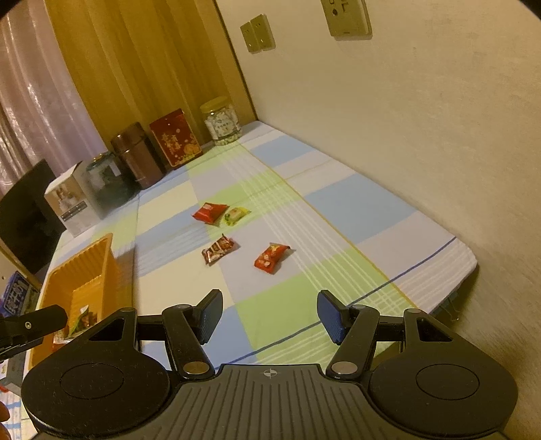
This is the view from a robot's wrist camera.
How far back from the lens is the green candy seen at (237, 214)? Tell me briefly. Close to 0.444 m.
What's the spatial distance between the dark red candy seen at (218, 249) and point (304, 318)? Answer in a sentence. I'd say 0.181 m.
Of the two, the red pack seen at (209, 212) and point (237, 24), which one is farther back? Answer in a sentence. That's point (237, 24).
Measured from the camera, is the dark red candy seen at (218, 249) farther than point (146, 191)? nope
